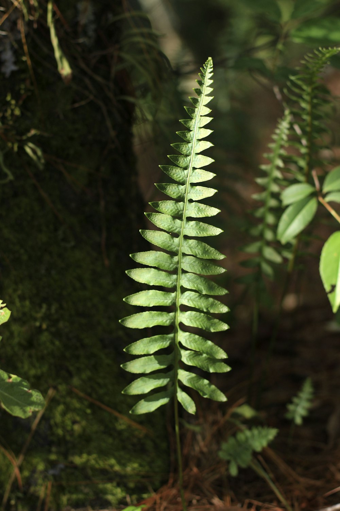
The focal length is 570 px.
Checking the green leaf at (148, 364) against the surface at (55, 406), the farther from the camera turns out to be the surface at (55, 406).
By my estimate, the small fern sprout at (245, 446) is 0.437 metres from the camera.
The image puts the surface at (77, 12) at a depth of 0.461 metres.
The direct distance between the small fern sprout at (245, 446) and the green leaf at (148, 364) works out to 0.113 metres.
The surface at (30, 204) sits 0.454 metres from the camera.
